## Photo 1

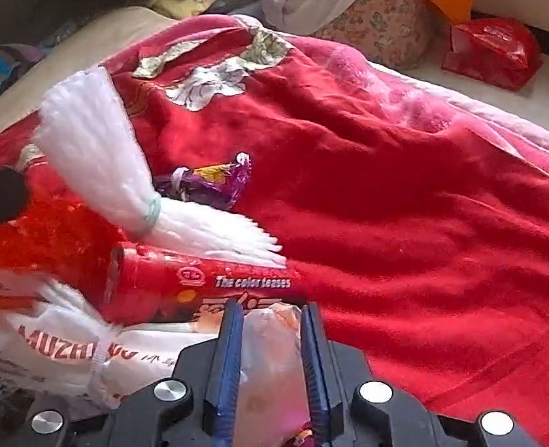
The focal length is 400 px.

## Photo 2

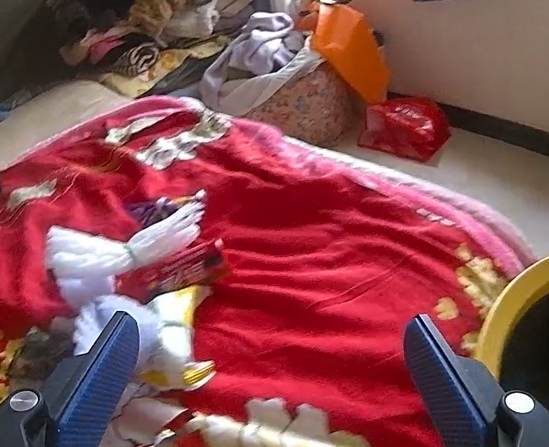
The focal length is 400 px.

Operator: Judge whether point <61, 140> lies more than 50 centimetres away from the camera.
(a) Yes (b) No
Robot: (a)
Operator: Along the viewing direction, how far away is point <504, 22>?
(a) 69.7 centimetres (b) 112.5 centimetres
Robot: (b)
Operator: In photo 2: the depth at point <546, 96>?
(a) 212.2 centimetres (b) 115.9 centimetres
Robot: (b)
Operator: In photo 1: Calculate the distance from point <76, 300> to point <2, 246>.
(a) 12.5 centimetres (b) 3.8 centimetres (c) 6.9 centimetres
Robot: (b)
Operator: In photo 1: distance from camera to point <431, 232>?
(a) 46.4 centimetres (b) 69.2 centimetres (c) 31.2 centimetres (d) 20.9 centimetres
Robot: (d)
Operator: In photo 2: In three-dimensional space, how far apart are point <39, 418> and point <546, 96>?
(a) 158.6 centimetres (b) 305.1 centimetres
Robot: (a)
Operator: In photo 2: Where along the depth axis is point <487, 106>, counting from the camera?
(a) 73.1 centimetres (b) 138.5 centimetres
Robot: (b)
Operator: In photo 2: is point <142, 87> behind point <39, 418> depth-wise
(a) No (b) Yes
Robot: (b)
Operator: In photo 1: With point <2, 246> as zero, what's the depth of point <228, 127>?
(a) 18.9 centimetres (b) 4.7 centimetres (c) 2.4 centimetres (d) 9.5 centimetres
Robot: (a)
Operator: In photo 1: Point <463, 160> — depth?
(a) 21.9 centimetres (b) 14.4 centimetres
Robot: (a)
